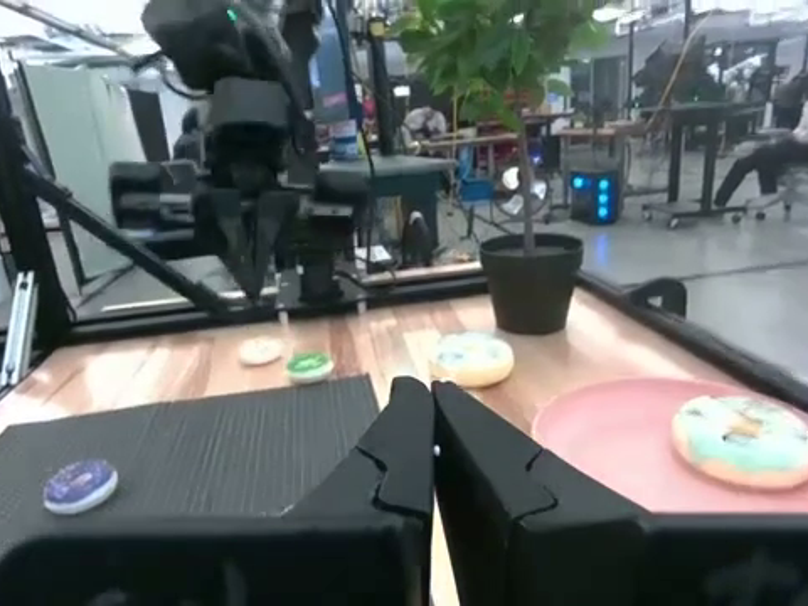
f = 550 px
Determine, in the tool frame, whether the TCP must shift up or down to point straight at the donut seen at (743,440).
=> It's down in the gripper's frame.
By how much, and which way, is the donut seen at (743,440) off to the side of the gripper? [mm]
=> Something like 220 millimeters to the right.
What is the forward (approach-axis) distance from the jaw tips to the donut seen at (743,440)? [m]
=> Looks like 0.196 meters.
